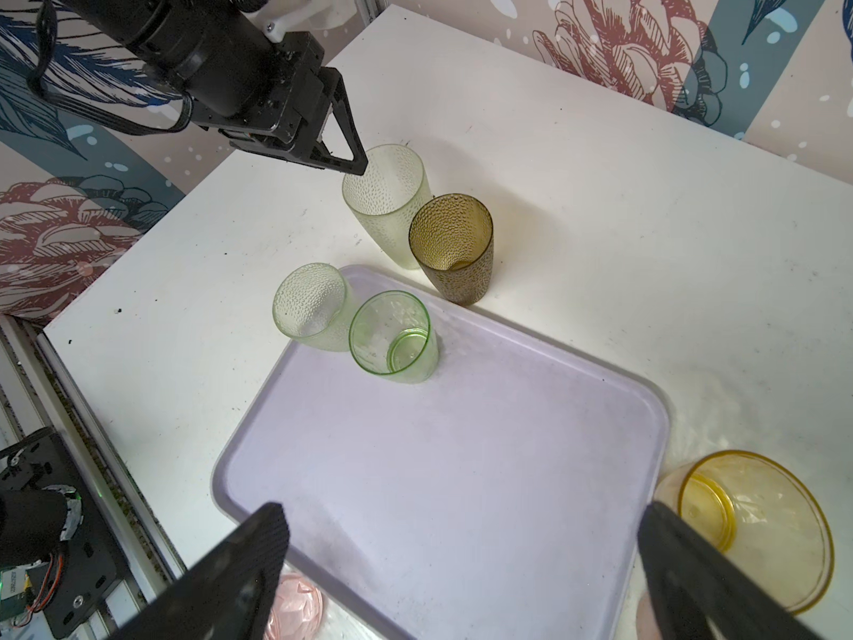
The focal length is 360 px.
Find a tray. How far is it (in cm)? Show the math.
Location: (463, 492)
Edges: (255, 399), (633, 561)
Apparent span = sqrt((633 - 255)^2 + (561 - 399)^2) = 411 px
True span ≈ 38.7 cm
Distance = focal length * true span / apparent span = 360 * 38.7 / 411 = 33.9 cm
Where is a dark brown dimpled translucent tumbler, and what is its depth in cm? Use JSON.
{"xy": [452, 225], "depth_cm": 36.4}
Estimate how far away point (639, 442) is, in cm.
32.1
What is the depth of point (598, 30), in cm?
45.7
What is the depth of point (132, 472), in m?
0.388
